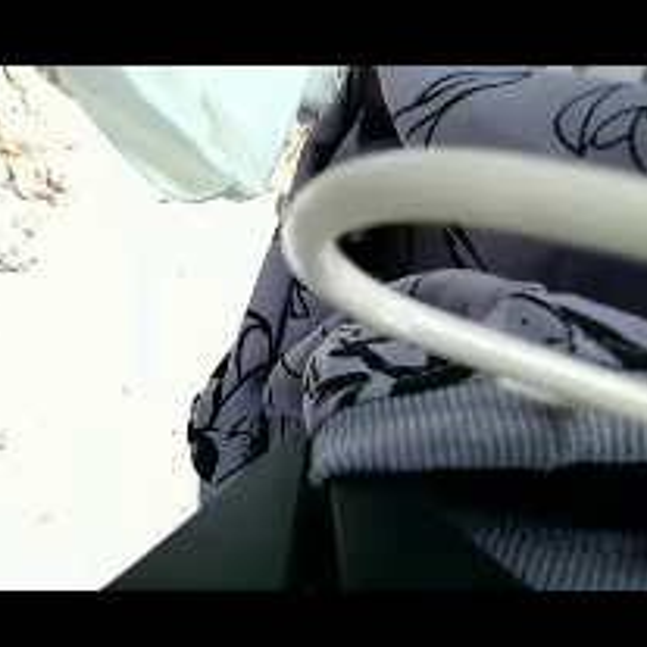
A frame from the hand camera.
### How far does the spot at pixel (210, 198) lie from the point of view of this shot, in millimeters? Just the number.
299

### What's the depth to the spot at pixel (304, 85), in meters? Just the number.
0.32

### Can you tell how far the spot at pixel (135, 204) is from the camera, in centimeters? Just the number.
30

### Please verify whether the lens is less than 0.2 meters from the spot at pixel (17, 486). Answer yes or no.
No.

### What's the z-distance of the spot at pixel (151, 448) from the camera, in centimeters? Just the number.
31

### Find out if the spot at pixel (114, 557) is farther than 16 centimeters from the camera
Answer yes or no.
Yes.

